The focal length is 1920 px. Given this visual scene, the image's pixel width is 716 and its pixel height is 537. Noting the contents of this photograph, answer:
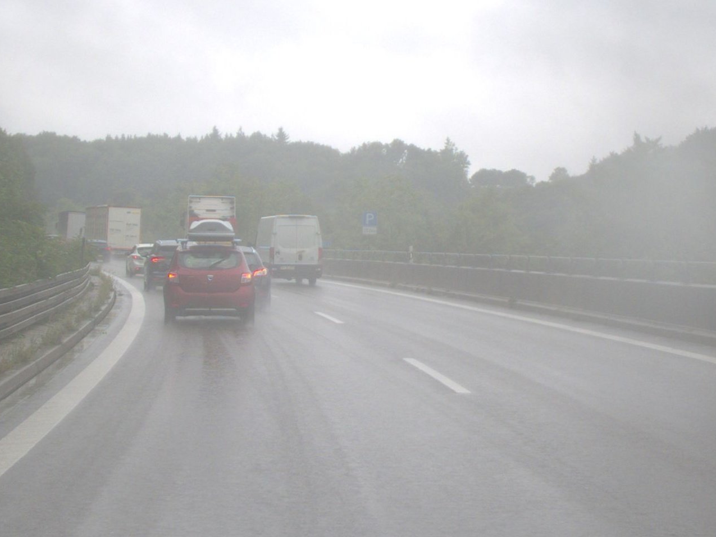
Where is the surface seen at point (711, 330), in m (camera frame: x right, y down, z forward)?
(5.65, 0.98, 30.93)

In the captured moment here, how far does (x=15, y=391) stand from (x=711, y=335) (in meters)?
14.6

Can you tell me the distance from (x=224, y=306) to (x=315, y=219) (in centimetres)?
3441

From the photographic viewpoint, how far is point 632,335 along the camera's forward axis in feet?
106

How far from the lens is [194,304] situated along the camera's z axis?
35070mm

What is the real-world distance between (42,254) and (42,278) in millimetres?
2772

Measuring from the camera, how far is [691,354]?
26947 millimetres

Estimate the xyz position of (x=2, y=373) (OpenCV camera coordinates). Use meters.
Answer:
(-3.52, 1.03, 18.99)

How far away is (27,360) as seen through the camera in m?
21.5

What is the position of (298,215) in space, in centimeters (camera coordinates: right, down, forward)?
(-215, -187, 6918)

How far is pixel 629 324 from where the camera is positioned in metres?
36.0

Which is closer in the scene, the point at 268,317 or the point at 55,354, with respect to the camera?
the point at 55,354

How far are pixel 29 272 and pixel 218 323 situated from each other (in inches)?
225

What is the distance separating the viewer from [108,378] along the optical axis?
2158 cm

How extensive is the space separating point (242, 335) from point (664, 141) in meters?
42.4

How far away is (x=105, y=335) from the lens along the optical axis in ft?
104

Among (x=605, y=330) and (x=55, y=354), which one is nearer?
(x=55, y=354)

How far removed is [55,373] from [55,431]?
6737mm

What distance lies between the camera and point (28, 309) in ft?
87.5

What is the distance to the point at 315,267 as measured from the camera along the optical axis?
6912cm
